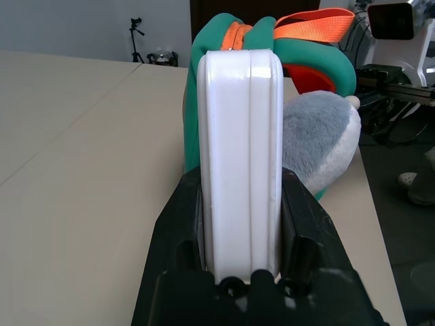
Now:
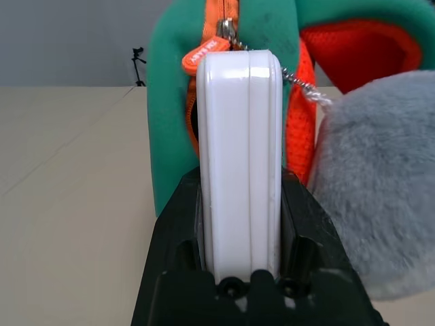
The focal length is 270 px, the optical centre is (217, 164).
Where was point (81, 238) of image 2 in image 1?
[108, 187]
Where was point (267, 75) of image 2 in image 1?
moved
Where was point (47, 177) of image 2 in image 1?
[73, 140]
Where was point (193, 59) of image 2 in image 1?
hidden
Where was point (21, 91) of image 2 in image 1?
[34, 58]
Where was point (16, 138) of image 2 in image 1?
[39, 104]
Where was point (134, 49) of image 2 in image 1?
[132, 20]
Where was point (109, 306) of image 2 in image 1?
[134, 232]
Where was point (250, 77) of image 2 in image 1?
moved
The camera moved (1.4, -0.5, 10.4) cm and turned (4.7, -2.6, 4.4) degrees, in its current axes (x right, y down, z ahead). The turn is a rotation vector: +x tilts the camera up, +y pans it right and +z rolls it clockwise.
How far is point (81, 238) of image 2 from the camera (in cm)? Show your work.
Match in image 1: (108, 187)
Lens distortion: small
Without the rotation = (108, 187) rotated by (-4.7, 2.6, -4.4) degrees = (124, 217)
Disparity in x = 124 - 81 = 43 px
Pixels from centre = 124 - 217 = -93 px
Depth = (focal length * move right - pixels from centre * move ahead) / disparity = (270 * 1.4 - (-93) * 10.4) / 43 = (378 - (-967.2)) / 43 = 1345.2 / 43 = 31.3 cm
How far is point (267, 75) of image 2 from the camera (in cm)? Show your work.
Match in image 1: it moved, so can't triangulate
Depth by eye ≈ 8.4 cm
